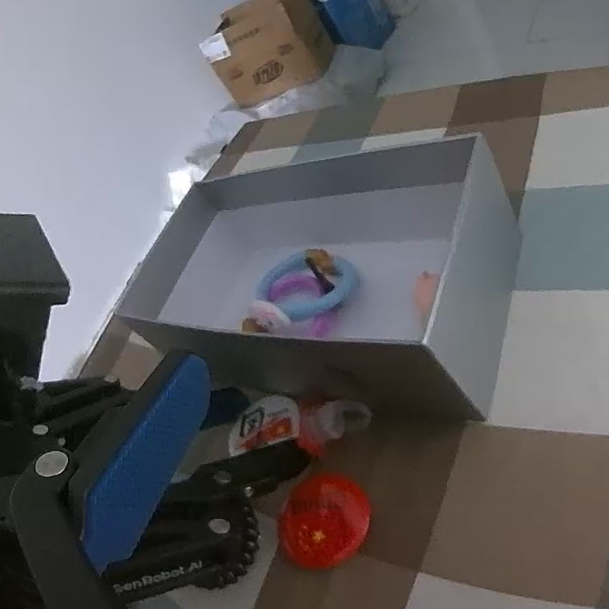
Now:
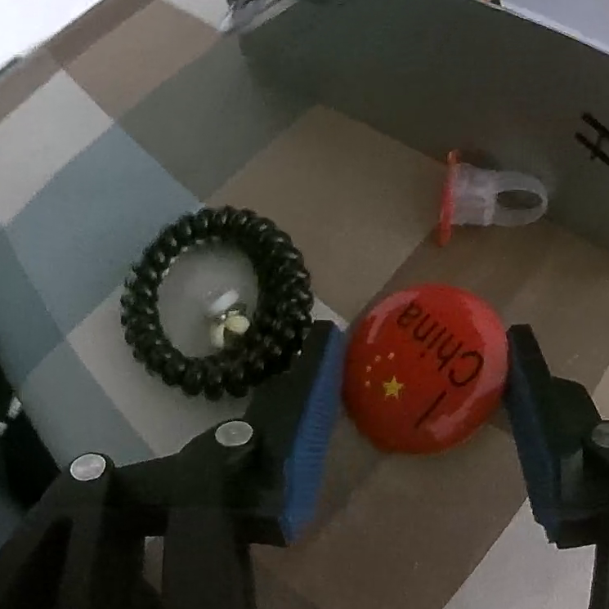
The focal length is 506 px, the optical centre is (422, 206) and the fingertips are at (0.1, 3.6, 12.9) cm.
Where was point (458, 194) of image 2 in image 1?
[311, 427]
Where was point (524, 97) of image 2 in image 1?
[300, 368]
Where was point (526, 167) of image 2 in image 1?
[343, 394]
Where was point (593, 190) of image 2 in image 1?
[384, 395]
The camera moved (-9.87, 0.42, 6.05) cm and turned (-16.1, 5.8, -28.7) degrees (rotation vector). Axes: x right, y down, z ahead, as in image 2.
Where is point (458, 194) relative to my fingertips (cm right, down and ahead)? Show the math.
In image 1: (311, 427)
Lens distortion: too large to triangulate
Depth by eye ≈ 13.6 cm
Right of the camera = (x - centre x) × depth / focal length = (458 - 422) × 13.6 / 506 = 1.0 cm
Down from the camera = (y - centre y) × depth / focal length = (194 - 206) × 13.6 / 506 = -0.3 cm
Offset = (right, down, depth) - fingertips = (1.0, -0.3, 13.6) - (0.1, 3.6, 12.9) = (0.9, -3.9, 0.7) cm
Is that point where the fingertips would close? no
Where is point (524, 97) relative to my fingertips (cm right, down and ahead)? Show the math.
In image 1: (300, 368)
Lens distortion: small
Corrected for the turn = (300, 368) rotated by (16.1, -5.8, 28.7) degrees = (222, 139)
Shift in x = 222 - 524 = -302 px
Pixels from centre = 222 - 422 = -200 px
Depth = (focal length × move right - pixels from centre × move ahead) / shift = (506 × (-9.87) - (-200) × 6.05) / (-302) = (-4994.22 - (-1210)) / (-302) = -3784.22 / (-302) = 12.5 cm
Right of the camera = (x - centre x) × depth / focal length = (524 - 422) × 12.5 / 506 = 2.5 cm
Down from the camera = (y - centre y) × depth / focal length = (97 - 206) × 12.5 / 506 = -2.7 cm
Offset = (right, down, depth) - fingertips = (2.5, -2.7, 12.5) - (0.1, 3.6, 12.9) = (2.4, -6.3, -0.4) cm
Is that point where the fingertips would close? no
